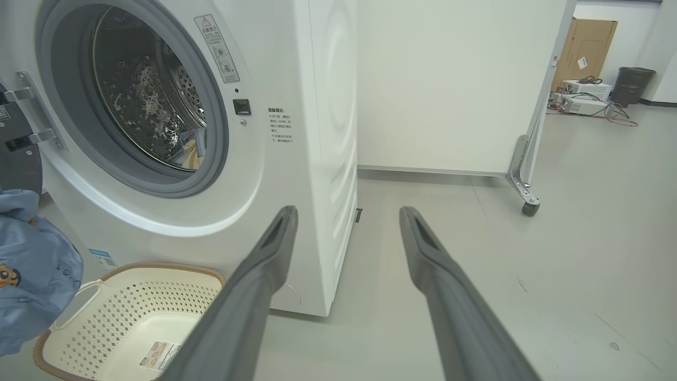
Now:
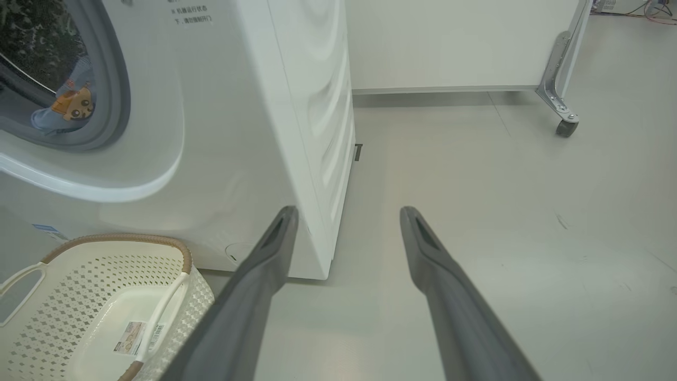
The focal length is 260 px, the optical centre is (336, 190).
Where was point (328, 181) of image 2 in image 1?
[336, 236]
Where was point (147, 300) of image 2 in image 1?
[174, 324]
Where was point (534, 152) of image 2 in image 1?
[504, 227]
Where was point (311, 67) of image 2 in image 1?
[334, 158]
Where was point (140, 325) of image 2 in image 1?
[165, 344]
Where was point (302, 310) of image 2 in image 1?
[305, 342]
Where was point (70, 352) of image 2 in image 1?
[100, 362]
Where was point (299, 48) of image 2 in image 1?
[329, 149]
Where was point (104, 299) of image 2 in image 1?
[135, 320]
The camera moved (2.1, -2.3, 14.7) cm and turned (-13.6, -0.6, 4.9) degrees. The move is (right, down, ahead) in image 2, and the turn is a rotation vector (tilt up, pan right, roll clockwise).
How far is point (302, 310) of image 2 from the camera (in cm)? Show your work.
Match in image 1: (305, 342)
Lens distortion: small
Corrected for the turn = (305, 342) rotated by (13.6, 0.6, -4.9) degrees = (320, 270)
Parallax in y = 270 - 310 = -40 px
Pixels from centre = 270 - 190 = 80 px
Depth = (focal length * move down - pixels from centre * move ahead) / parallax = (260 * (-2.3) - 80 * 14.7) / (-40) = (-598 - 1176) / (-40) = -1774 / (-40) = 44.4 cm
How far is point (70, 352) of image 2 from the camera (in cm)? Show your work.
Match in image 1: (100, 362)
Lens distortion: too large to triangulate
Estimated depth: about 42.0 cm
